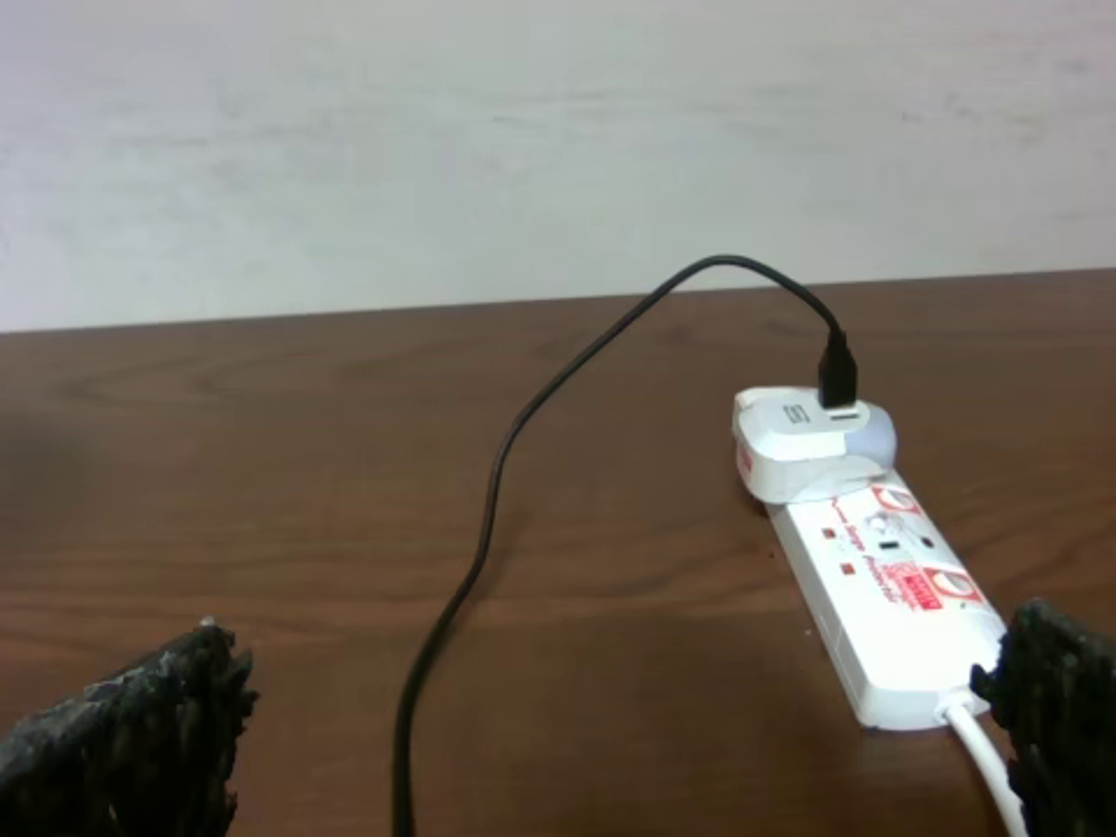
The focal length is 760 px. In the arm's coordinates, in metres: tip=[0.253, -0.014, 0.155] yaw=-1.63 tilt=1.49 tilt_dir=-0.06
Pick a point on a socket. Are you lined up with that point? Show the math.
Socket: pixel (882, 580)
Going straight down, the gripper lands: below the picture
Offset right in the picture ≈ 0.109 m
Offset up in the picture ≈ 0.166 m
Picture right, in the arm's axes = (cos(yaw), sin(yaw)) = (cos(-1.63), sin(-1.63)) = (-0.059, -0.998)
Picture up, in the arm's axes = (-sin(yaw), cos(yaw)) = (0.998, -0.059)
Move = offset right × picture right + offset up × picture up = 0.109 × (-0.059, -0.998) + 0.166 × (0.998, -0.059) = (0.159, -0.119) m
Goal = tip + move = (0.253, -0.014) + (0.159, -0.119) = (0.412, -0.133) m
Length of the move = √(0.159² + (-0.119)²) = 0.199 m
Lined up (within 0.02 m)? 0.199 ≥ 0.02, so no
